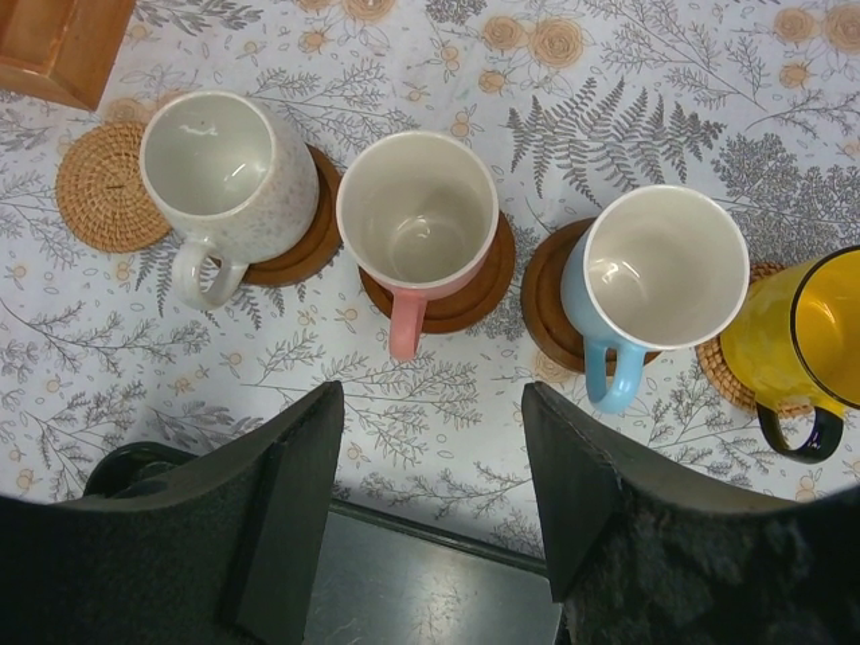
In which lateral direction, left or right, does the bare tan coaster at [109, 211] sit relative to the gripper?
[A] left
[B] right
A
How far ahead of the fingertips is the bare tan coaster at [109, 211], measured along the gripper's pointing direction?
[A] 22.7 centimetres
[B] 14.5 centimetres
[C] 9.2 centimetres
A
Please say distance from gripper finger tip until the pink-handled cup at [417, 195].
[A] 9.8 centimetres
[B] 2.1 centimetres
[C] 4.5 centimetres
[D] 21.3 centimetres
D
Would you say the yellow cup at [789, 343] is left or right of the gripper?
[A] right
[B] left
A
Would you need to slide right to line up with the light blue cup at [655, 276]?
[A] No
[B] Yes
B
In gripper-forward terms, how far away is the yellow cup at [789, 343] from the tips?
[A] 9.3 centimetres
[B] 4.7 centimetres
A
